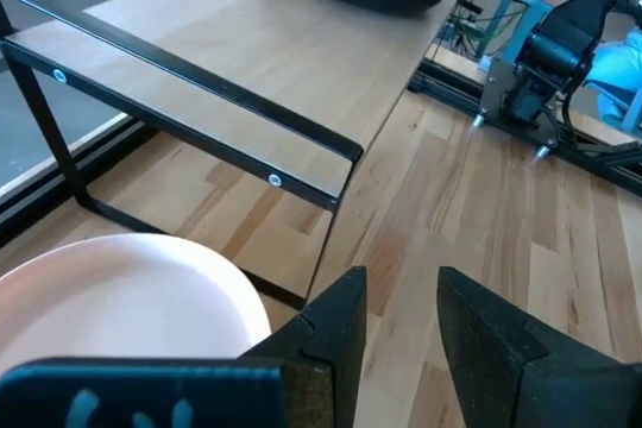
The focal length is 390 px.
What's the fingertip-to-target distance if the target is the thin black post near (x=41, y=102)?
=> 269 mm
